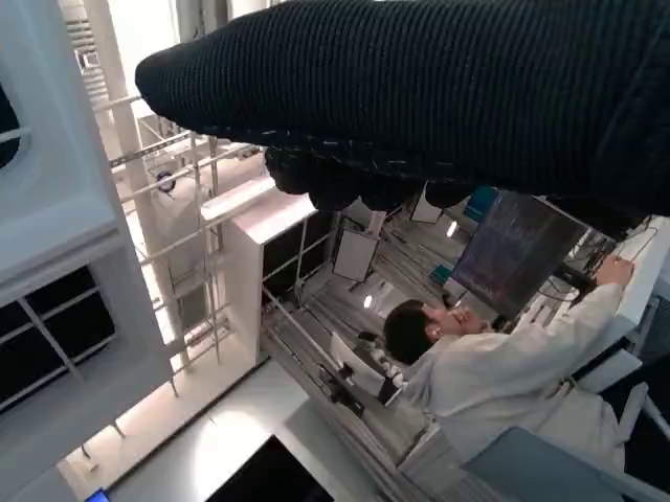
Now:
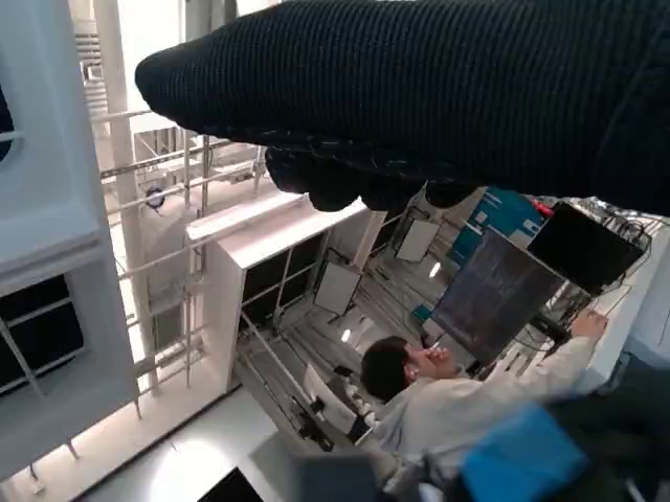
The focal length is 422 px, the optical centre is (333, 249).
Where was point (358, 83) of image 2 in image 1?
on the gripper
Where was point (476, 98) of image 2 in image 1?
on the gripper
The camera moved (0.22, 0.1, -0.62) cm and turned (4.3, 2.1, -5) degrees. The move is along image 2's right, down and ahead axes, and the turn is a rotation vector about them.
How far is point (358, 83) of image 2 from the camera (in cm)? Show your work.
In image 1: it moves with the camera, so can't triangulate
Depth by eye ≈ 6.5 cm
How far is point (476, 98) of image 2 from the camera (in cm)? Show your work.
In image 1: it moves with the camera, so can't triangulate
Depth by eye ≈ 5.9 cm
